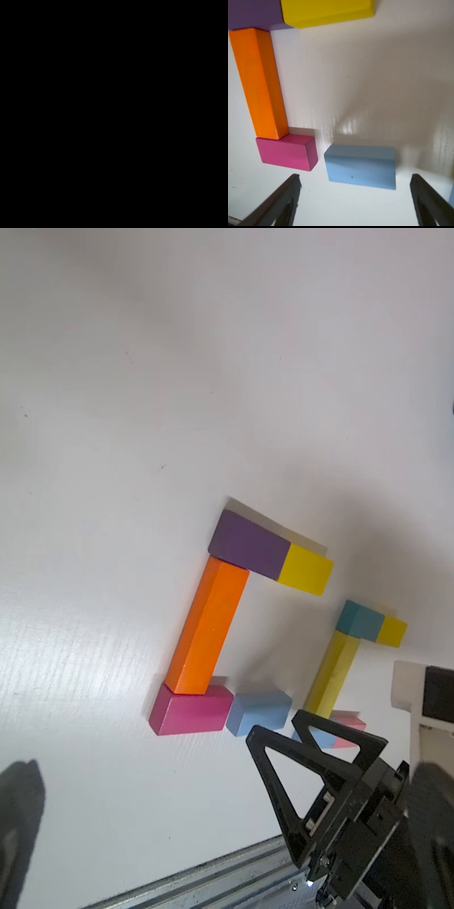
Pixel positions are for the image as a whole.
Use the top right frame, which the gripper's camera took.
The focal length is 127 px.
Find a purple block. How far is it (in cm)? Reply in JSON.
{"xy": [249, 13], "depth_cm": 9.6}
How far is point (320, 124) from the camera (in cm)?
12.2
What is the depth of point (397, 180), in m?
0.12
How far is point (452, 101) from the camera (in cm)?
8.8
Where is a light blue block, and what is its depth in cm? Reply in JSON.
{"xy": [360, 168], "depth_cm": 10.4}
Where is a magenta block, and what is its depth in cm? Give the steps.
Pixel: (286, 152)
Edges: (258, 148), (317, 154)
Size in the image = sqrt((317 - 258)^2 + (154 - 148)^2) = 59 px
Real size: about 6.3 cm
Distance = focal length * real size / size in the image = 127 * 6.3 / 59 = 13.6 cm
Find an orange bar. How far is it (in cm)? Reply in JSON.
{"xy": [259, 82], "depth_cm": 10.9}
